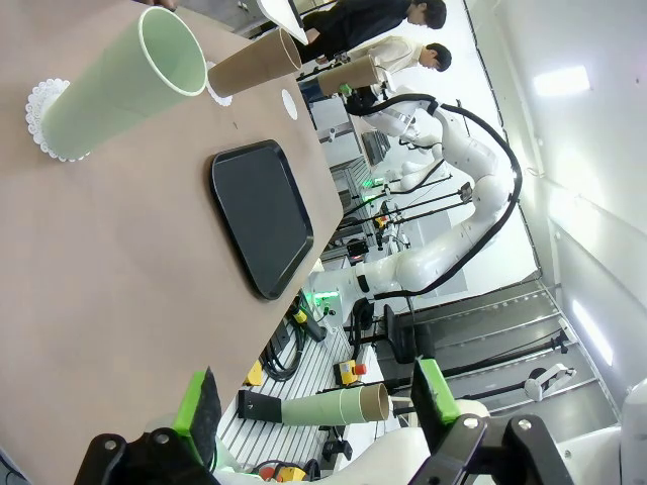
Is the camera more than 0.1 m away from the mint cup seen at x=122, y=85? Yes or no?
yes
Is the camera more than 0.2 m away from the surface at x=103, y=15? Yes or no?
yes
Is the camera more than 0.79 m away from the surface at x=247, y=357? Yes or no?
no
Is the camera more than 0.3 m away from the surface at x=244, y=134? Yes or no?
yes
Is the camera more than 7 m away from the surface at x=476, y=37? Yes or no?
no
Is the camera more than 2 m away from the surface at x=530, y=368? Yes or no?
yes
